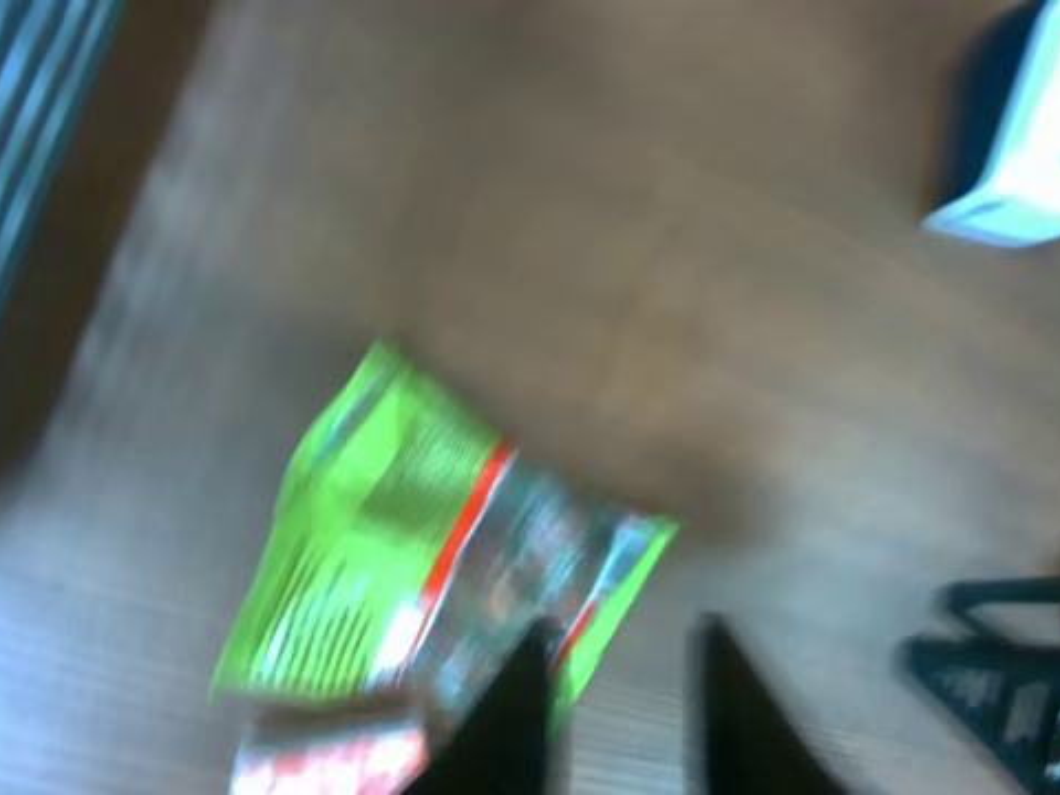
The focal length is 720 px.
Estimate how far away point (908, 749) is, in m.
0.439
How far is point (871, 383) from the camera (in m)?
0.414
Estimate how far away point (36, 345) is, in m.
0.278
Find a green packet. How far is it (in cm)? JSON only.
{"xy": [436, 544], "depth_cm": 30.5}
